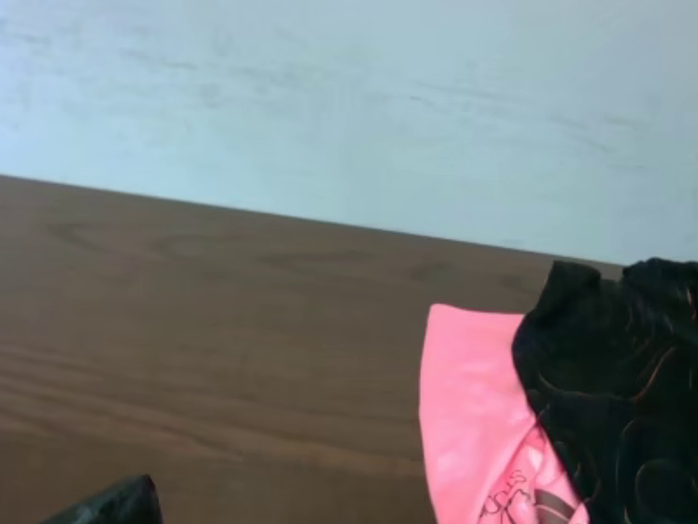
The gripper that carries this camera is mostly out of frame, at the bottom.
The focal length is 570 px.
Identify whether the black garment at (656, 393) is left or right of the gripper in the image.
Right
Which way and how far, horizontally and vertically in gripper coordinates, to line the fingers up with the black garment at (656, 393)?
0.148 m to the right and 0.135 m down
